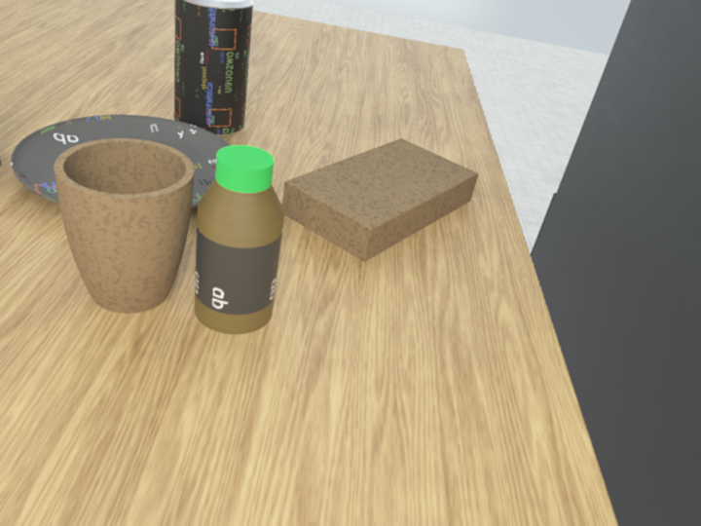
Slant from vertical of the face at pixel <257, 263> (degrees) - 0 deg
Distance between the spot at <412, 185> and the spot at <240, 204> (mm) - 210 mm
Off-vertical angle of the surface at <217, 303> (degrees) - 0 deg
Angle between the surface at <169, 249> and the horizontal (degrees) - 82 deg
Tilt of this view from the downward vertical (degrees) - 57 deg
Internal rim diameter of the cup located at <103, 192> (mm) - 63 mm
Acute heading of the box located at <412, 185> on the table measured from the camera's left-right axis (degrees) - 51 deg
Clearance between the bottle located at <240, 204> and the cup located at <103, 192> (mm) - 5 mm
